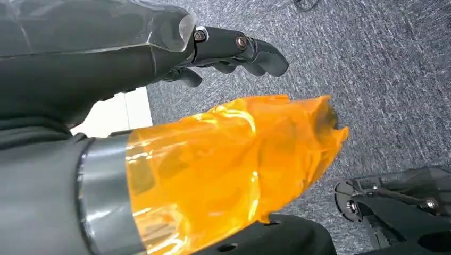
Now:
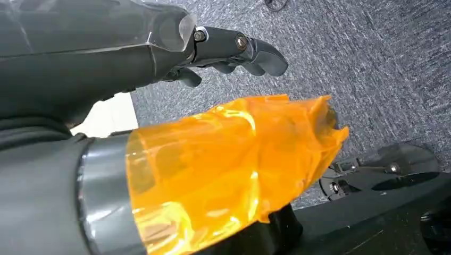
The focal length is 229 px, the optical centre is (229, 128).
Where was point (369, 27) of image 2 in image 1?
[409, 36]
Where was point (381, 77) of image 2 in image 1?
[416, 93]
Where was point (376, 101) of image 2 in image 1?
[407, 118]
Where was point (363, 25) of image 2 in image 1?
[402, 34]
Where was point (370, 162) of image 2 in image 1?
[395, 183]
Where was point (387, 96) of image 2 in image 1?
[421, 115]
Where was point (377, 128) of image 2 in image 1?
[405, 147]
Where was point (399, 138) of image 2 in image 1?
[430, 162]
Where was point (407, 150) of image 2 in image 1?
[437, 176]
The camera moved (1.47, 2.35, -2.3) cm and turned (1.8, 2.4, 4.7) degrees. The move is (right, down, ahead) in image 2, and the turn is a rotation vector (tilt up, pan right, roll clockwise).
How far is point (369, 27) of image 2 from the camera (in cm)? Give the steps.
Match in image 1: (409, 36)
Lens distortion: small
With the camera's turn undone = (409, 36) rotated by (-1.8, -2.4, -4.7) degrees = (384, 34)
Parallax in x = 384 - 369 = 15 px
Pixels from centre = 384 - 229 = 155 px
Depth = (focal length × move right - pixels from centre × move ahead) / parallax = (229 × 1.47 - 155 × (-2.3)) / 15 = (336.63 - (-356.5)) / 15 = 693.13 / 15 = 46.2 cm
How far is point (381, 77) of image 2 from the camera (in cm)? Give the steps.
Match in image 1: (416, 93)
Lens distortion: small
With the camera's turn undone = (416, 93) rotated by (-1.8, -2.4, -4.7) degrees = (397, 87)
Parallax in x = 397 - 381 = 16 px
Pixels from centre = 397 - 229 = 168 px
Depth = (focal length × move right - pixels from centre × move ahead) / parallax = (229 × 1.47 - 168 × (-2.3)) / 16 = (336.63 - (-386.4)) / 16 = 723.03 / 16 = 45.2 cm
